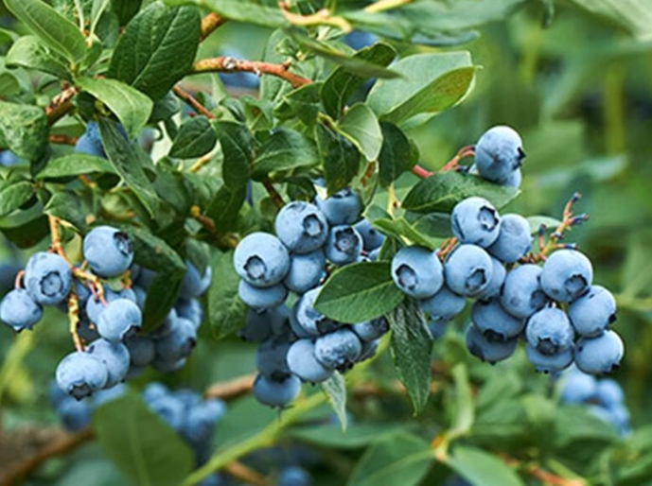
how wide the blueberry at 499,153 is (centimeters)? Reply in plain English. About 1.6 cm.
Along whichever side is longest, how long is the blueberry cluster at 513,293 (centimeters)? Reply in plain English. Approximately 6.9 cm.
